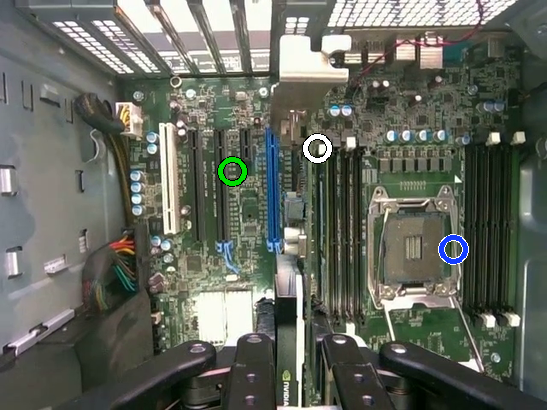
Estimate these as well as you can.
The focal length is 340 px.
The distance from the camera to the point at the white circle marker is 10.7 inches.
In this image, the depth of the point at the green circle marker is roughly 10.7 inches.
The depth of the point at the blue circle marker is 11.0 inches.
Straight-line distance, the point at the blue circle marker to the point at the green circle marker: 7.7 inches.
